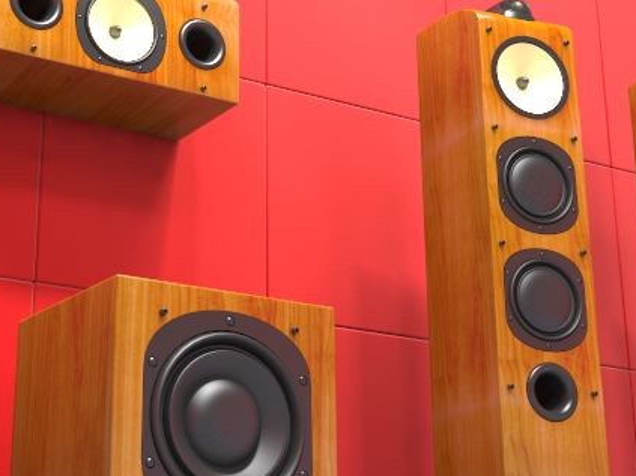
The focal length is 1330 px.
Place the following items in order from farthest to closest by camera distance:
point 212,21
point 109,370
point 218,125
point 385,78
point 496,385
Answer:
1. point 385,78
2. point 218,125
3. point 212,21
4. point 496,385
5. point 109,370

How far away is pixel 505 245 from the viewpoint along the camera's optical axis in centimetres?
236

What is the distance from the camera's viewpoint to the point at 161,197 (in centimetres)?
259

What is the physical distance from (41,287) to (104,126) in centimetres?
36

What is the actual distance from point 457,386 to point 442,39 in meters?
0.67

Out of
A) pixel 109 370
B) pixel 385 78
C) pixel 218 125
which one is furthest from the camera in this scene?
pixel 385 78

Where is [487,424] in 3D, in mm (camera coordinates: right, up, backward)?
(282, -313, -2300)

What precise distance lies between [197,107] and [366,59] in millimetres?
626

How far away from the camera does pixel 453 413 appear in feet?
7.89

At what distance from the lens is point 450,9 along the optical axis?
317cm

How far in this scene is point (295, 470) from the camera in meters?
1.88

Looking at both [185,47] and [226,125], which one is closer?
[185,47]

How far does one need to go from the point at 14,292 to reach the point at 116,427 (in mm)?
700

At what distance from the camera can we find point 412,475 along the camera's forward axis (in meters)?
2.78

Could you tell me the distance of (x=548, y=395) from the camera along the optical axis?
2380 mm

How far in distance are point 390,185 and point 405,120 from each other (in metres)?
0.17

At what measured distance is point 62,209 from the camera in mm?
2456

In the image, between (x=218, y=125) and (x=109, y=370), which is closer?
(x=109, y=370)

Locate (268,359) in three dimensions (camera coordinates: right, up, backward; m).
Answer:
(-0.07, -0.17, -1.90)

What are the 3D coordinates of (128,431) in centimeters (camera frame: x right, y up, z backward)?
(-25, -26, -175)

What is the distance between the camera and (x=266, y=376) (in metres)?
1.89

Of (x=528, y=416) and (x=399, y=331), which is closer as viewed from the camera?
(x=528, y=416)

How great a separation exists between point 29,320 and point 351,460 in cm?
90
